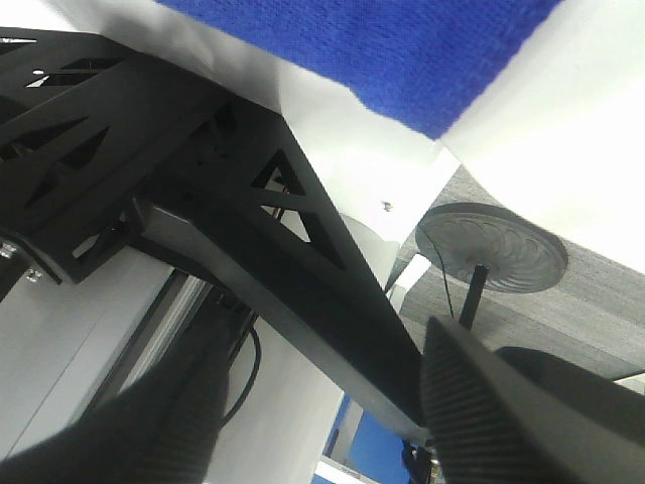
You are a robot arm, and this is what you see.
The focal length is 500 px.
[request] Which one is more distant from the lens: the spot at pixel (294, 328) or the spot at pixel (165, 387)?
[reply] The spot at pixel (294, 328).
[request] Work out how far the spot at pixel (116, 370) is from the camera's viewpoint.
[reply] 37.6 centimeters.
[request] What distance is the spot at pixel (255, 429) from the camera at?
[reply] 40.8 centimeters.
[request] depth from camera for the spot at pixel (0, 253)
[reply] 25.9 centimeters.
